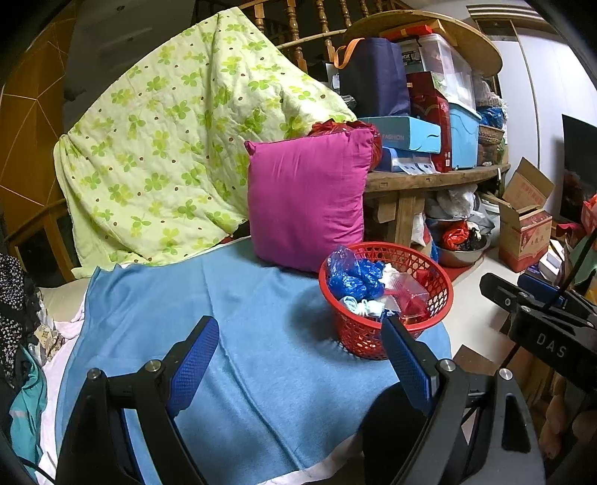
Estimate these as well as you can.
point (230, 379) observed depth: 35.3 centimeters
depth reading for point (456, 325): 86.1 centimeters
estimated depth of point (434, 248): 105.5 centimeters
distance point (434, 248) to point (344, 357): 95.0 centimeters
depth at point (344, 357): 38.5 centimeters
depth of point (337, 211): 49.1 centimeters
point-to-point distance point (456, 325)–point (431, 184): 66.7 centimeters
